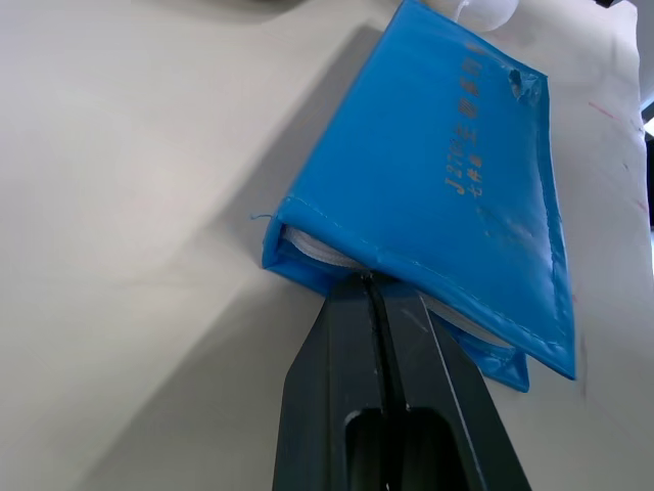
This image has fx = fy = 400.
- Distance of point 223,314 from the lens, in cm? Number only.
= 9.7
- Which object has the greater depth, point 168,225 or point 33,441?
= point 168,225
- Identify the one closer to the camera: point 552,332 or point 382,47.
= point 552,332
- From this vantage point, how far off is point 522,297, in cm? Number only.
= 9.9
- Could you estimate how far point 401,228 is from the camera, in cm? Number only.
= 9.6
